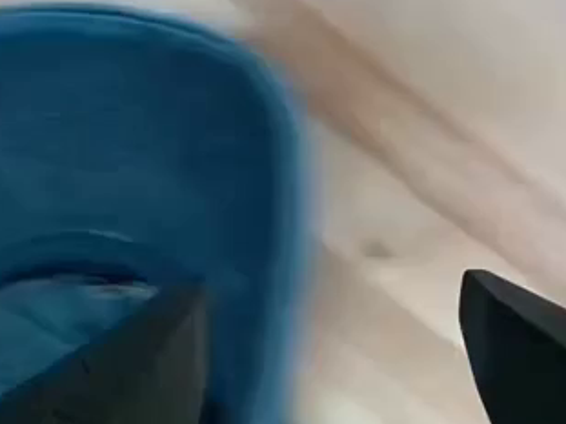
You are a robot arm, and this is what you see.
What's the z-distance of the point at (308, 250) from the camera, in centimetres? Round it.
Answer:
20 centimetres.
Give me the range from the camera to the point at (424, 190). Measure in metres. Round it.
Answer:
That's 0.18 metres.
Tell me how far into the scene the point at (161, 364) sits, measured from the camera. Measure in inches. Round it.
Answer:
It's roughly 3 inches from the lens.
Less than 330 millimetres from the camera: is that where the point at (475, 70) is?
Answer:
yes
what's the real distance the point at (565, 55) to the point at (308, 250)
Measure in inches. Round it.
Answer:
I'd say 4 inches.
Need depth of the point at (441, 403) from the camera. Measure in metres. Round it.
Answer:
Depth: 0.21 metres.
